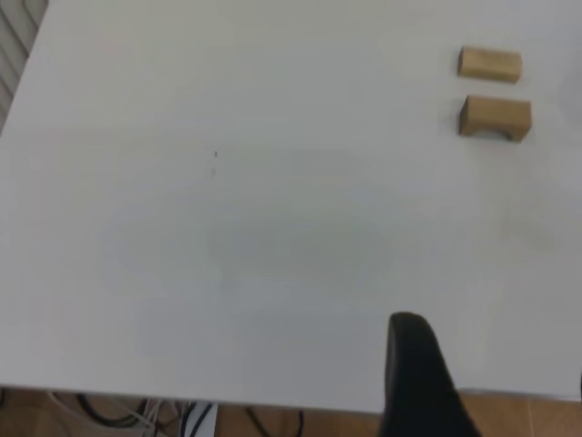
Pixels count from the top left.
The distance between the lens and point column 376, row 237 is 19.7 in.
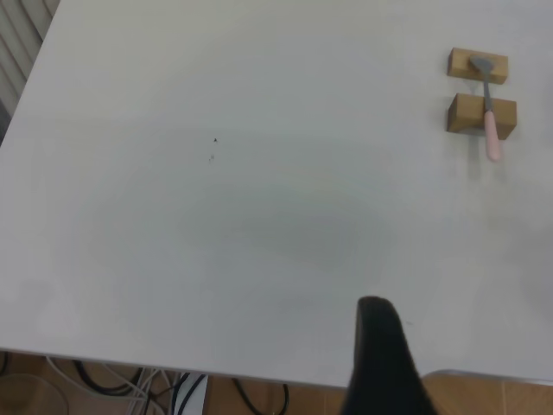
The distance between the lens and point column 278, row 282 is 18.7 in.
